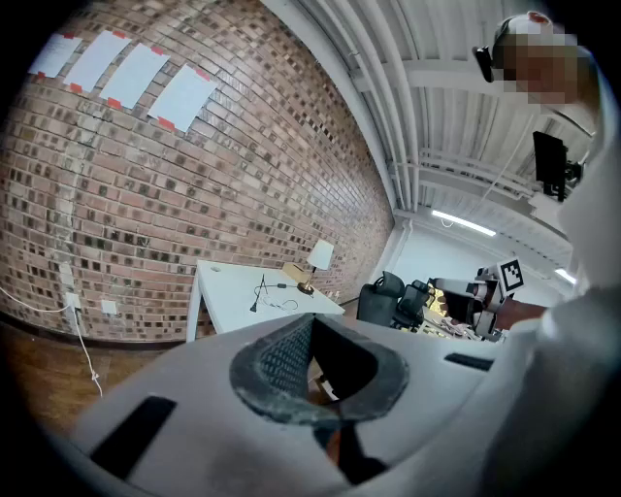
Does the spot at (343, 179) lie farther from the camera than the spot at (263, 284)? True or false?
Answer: true
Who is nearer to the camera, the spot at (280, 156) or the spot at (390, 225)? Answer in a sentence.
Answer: Of the spot at (280, 156) and the spot at (390, 225), the shallower in depth is the spot at (280, 156).
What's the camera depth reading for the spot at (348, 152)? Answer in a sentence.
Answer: The distance from the camera to the spot at (348, 152) is 129.5 centimeters.
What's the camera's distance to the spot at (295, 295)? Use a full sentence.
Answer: The distance between the camera and the spot at (295, 295) comes out to 88.6 centimeters.
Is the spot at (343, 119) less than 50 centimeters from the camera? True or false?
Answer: false
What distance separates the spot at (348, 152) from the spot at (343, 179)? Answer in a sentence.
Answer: The direct distance between the spot at (348, 152) and the spot at (343, 179) works out to 27.4 centimeters.
